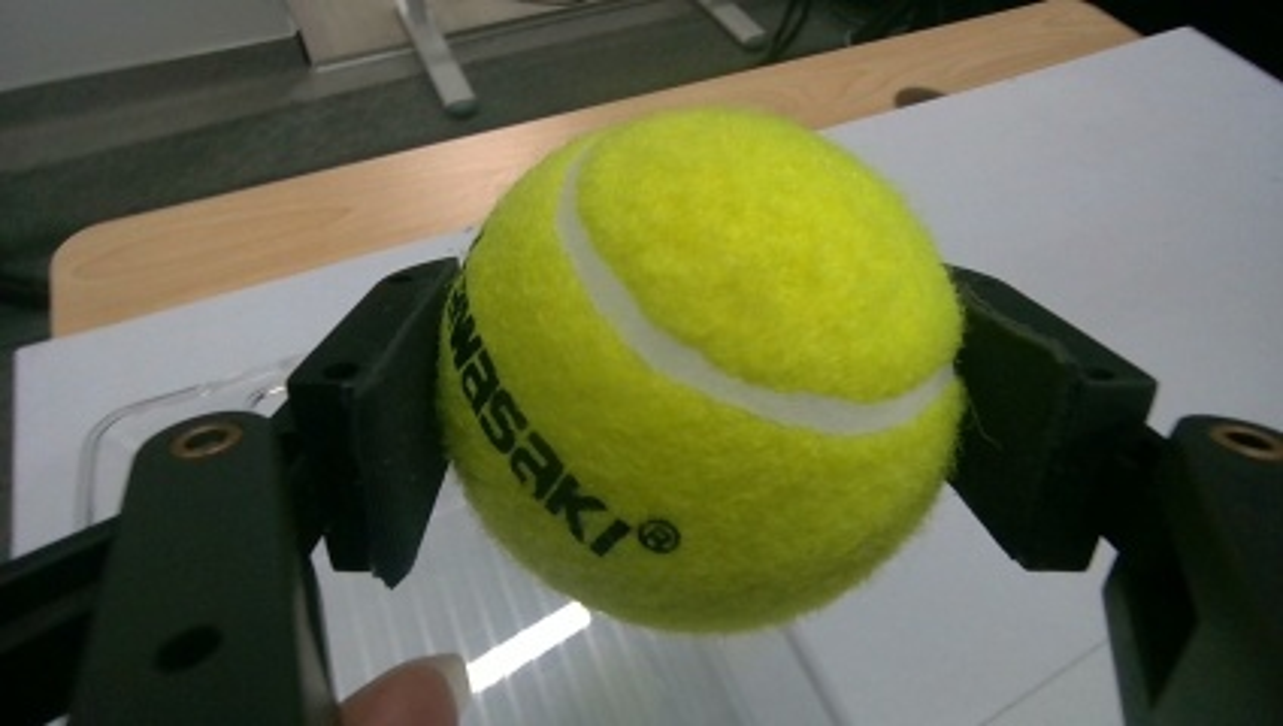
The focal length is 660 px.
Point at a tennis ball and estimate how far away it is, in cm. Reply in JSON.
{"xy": [700, 391], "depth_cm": 6.9}
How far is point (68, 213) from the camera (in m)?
1.20
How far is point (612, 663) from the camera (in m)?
0.23
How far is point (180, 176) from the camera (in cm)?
126.9
